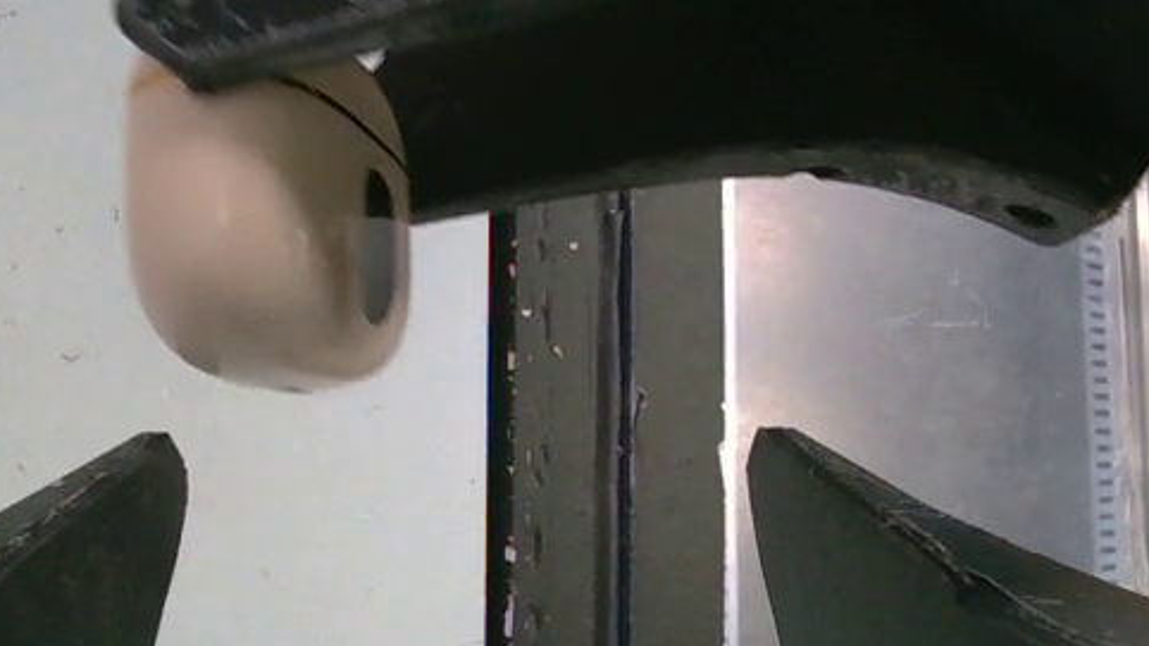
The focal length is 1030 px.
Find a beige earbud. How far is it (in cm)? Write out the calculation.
Location: (265, 158)
Opposite edges: (268, 79), (268, 387)
Span in the image = 387 − 79 = 308 px
Actual span ≈ 3.4 cm
Depth = focal length × actual span ÷ span in the image = 1030 × 3.4 ÷ 308 = 11.4 cm
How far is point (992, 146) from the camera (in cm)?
14.5
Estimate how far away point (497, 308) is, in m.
0.412
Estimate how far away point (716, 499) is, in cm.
46.5
